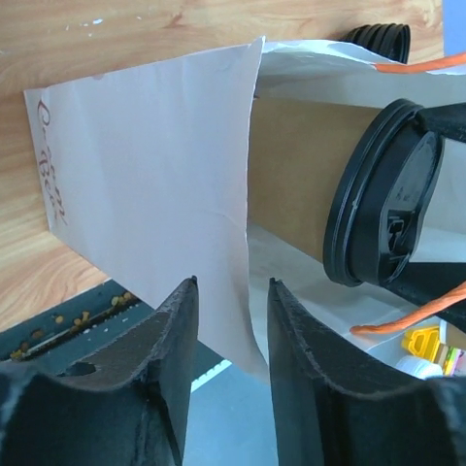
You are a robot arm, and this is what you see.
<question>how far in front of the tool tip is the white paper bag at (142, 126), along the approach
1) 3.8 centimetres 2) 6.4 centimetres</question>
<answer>2) 6.4 centimetres</answer>
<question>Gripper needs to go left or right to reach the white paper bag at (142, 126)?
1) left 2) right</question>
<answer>1) left</answer>
